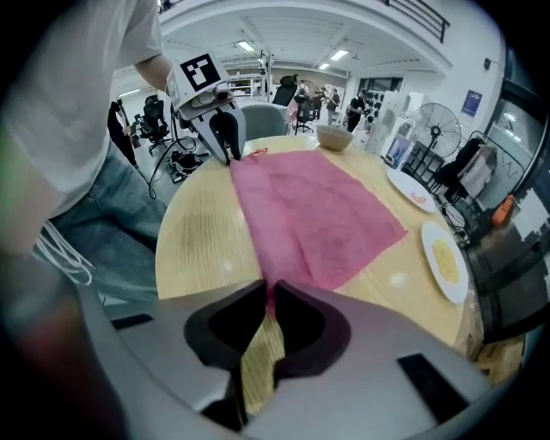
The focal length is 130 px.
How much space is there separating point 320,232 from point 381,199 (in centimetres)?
15.6

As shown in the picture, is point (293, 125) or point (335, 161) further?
point (293, 125)

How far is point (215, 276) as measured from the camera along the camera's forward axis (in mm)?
112

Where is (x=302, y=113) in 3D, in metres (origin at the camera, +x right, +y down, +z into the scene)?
(0.792, -2.815, 2.937)

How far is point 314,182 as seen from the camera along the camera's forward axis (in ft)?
0.697

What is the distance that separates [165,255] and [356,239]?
8.97 inches

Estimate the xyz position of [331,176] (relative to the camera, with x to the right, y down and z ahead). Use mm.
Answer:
(111, -77, 229)

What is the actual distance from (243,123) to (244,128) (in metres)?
0.011

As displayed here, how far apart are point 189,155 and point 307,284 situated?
6.781ft

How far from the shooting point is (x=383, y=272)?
0.115 meters

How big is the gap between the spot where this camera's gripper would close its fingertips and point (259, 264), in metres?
0.017

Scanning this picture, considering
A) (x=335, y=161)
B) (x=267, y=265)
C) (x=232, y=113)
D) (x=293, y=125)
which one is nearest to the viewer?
(x=267, y=265)

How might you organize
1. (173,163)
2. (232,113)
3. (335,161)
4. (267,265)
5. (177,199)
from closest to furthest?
(267,265) < (177,199) < (232,113) < (335,161) < (173,163)

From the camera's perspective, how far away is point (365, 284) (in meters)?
0.109

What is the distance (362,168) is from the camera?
0.269 meters

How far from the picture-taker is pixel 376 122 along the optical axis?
7.567ft

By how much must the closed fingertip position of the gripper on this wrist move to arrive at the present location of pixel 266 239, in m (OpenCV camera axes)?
(0.000, -0.028, 0.036)

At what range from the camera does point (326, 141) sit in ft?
1.004

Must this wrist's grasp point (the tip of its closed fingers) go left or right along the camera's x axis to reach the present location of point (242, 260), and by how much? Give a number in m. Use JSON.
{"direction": "left", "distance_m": 0.023}

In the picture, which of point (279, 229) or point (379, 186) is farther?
point (379, 186)

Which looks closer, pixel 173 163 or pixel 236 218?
pixel 236 218

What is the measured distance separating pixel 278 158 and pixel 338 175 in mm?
130

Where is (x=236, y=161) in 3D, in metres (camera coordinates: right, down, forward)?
(-0.071, -0.107, 0.237)

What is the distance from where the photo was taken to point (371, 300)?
0.320ft

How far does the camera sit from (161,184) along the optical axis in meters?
1.397

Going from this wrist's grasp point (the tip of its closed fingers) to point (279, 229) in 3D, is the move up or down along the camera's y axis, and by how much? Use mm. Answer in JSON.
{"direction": "up", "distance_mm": 39}

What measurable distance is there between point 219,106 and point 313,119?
180.33 inches
